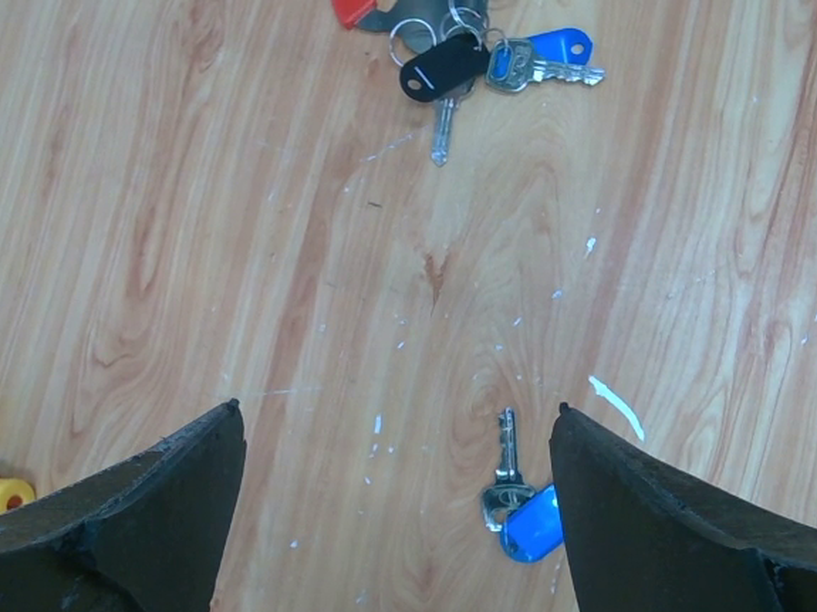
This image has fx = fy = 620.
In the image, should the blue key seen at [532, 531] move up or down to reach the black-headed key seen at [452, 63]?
Up
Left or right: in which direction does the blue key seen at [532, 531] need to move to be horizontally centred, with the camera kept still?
Left
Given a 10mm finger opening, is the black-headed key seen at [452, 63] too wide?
Yes
